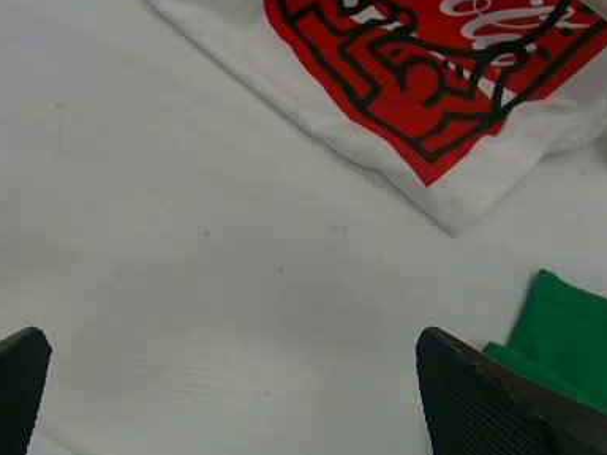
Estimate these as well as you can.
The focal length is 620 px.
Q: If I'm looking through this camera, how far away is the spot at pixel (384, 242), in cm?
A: 43.0 centimeters
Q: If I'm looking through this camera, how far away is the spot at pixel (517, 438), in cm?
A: 9.4 centimeters
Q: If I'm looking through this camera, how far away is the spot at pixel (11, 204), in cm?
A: 35.7 centimeters
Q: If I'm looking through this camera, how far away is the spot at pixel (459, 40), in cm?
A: 48.2 centimeters
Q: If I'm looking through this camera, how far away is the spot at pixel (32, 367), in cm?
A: 13.6 centimeters
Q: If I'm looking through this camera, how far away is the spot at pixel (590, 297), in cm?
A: 46.7 centimeters
